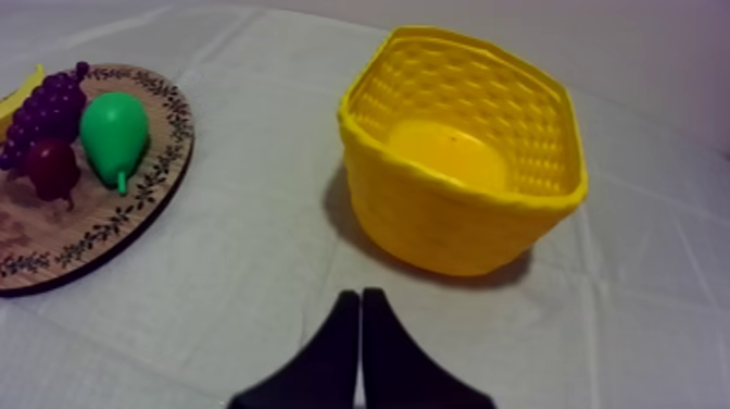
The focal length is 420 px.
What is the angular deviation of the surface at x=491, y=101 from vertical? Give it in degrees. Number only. 7
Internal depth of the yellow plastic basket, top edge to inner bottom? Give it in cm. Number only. 11
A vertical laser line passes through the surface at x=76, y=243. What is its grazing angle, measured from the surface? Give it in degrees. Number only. 82
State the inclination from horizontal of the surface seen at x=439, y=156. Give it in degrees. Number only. 1
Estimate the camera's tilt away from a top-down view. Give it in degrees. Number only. 43
